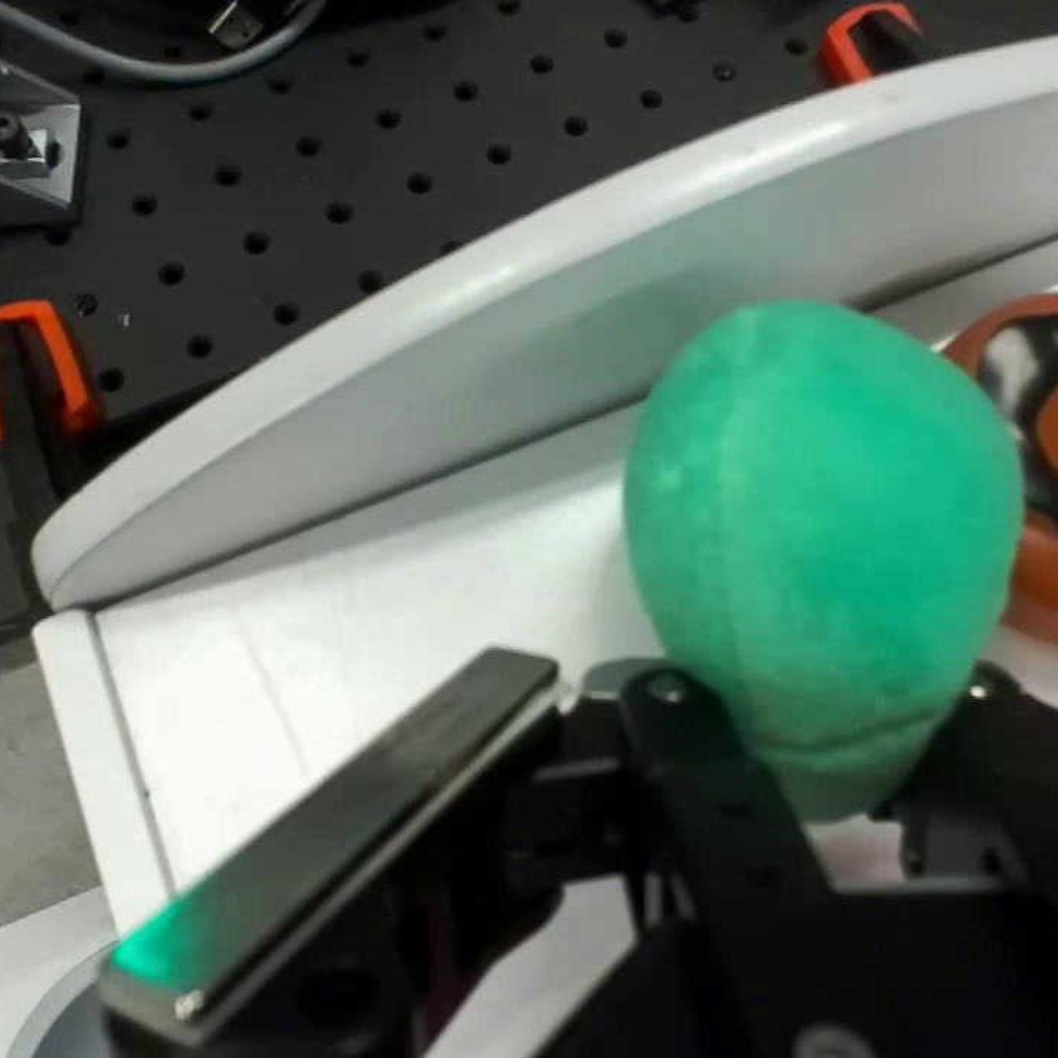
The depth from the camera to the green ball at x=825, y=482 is 0.13m.
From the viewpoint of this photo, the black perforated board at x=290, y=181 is 0.32m away.
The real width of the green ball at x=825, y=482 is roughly 0.05m.
